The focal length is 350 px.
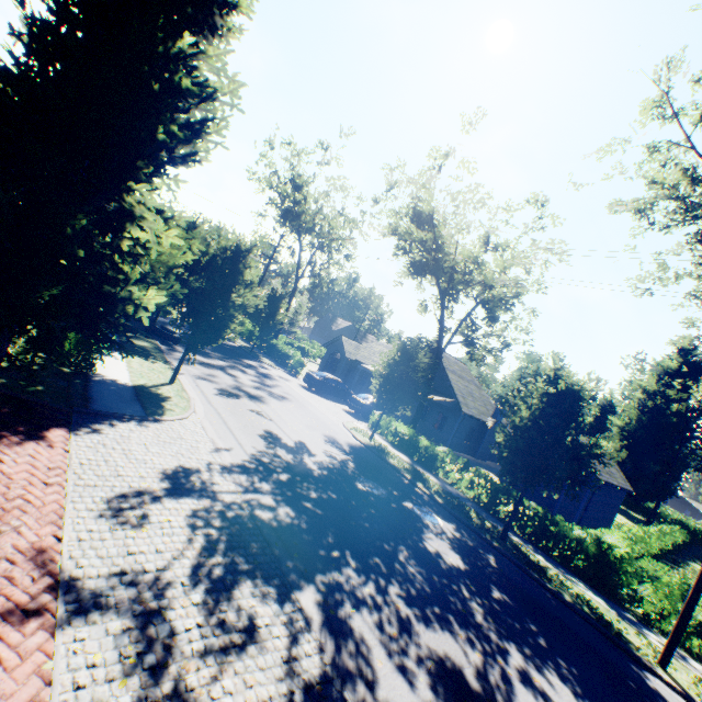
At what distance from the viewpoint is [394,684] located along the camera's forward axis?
16.7 feet

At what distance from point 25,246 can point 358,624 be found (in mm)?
9288

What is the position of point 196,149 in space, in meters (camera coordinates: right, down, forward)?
(-4.08, -5.32, 9.28)

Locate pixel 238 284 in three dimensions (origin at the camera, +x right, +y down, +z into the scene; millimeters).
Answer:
(-4234, -2499, 13219)

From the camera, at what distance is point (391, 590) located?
7.24 m

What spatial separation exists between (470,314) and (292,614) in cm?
2115

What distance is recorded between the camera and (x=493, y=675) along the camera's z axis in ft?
20.4

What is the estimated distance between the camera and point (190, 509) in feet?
22.1

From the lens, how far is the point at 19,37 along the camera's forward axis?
6965 mm

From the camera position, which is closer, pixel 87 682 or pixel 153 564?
pixel 87 682

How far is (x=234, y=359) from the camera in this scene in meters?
25.2

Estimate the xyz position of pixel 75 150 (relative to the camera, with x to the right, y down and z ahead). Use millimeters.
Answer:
(-6060, -4398, 7711)

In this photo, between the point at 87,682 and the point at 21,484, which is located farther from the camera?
the point at 21,484

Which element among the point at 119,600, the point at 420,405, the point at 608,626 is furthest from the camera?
the point at 420,405

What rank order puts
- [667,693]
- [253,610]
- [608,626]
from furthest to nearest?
[608,626] > [667,693] > [253,610]

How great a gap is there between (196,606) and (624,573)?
14.5 metres

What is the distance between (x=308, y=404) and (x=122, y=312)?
46.7 feet

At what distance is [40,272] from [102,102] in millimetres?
3633

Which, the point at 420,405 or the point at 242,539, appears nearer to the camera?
the point at 242,539

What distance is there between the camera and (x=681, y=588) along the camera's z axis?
1127 centimetres

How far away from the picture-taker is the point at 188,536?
19.8 feet

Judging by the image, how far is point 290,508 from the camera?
8586 millimetres

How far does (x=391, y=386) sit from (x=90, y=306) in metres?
13.4
